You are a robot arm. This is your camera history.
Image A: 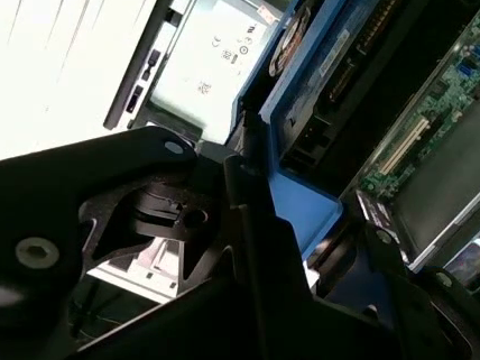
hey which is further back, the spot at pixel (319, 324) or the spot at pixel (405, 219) spot at pixel (405, 219)
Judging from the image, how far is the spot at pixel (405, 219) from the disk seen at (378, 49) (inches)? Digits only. 18
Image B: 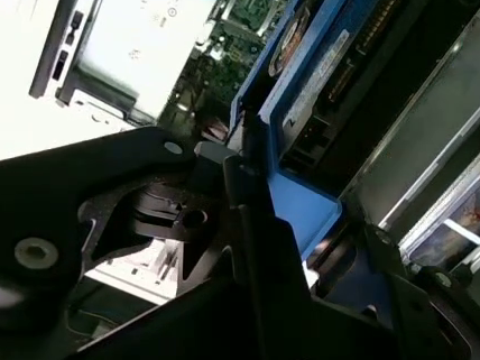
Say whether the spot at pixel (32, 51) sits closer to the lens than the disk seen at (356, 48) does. Nope.
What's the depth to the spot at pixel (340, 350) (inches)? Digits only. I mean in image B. 3
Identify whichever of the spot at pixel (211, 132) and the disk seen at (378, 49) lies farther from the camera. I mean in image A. spot at pixel (211, 132)
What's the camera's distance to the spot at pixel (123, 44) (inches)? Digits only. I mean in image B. 14
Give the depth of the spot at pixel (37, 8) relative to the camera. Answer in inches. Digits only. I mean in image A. 14
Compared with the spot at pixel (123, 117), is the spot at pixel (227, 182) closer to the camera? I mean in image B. Yep.
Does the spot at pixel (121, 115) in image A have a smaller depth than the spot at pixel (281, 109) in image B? Nope.
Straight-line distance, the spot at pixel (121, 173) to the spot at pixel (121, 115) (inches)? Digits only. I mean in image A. 12
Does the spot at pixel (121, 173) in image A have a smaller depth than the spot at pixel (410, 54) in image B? Yep.
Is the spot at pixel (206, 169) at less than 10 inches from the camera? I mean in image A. Yep.
